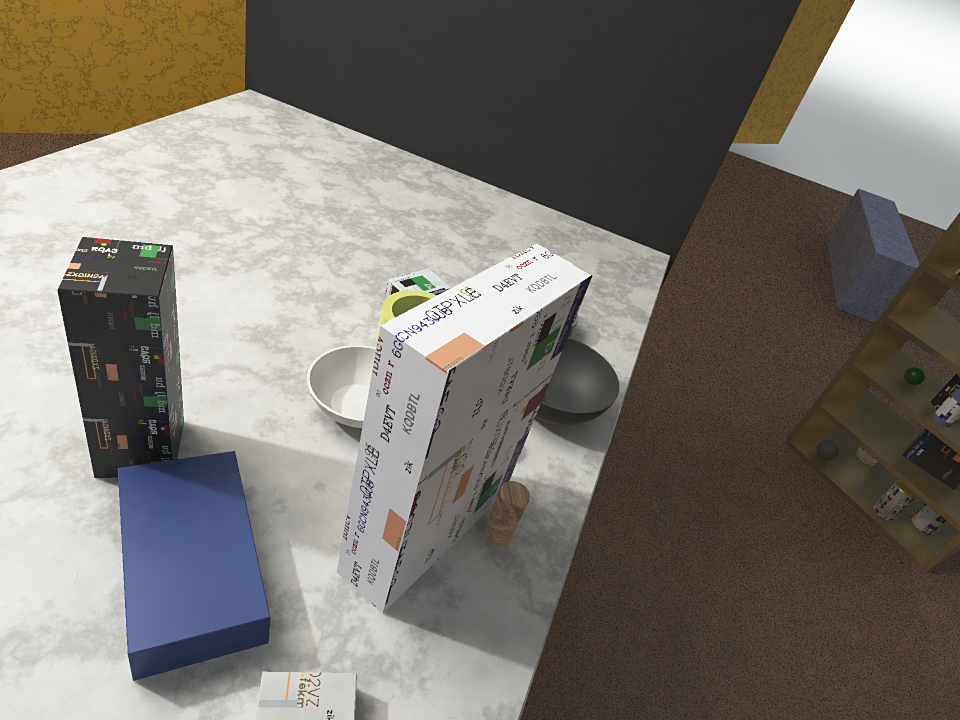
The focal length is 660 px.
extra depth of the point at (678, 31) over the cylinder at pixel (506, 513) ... 434 mm
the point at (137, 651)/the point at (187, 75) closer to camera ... The point at (137, 651)
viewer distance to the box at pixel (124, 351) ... 523 mm
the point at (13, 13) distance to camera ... 2333 mm
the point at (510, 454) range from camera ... 634 mm
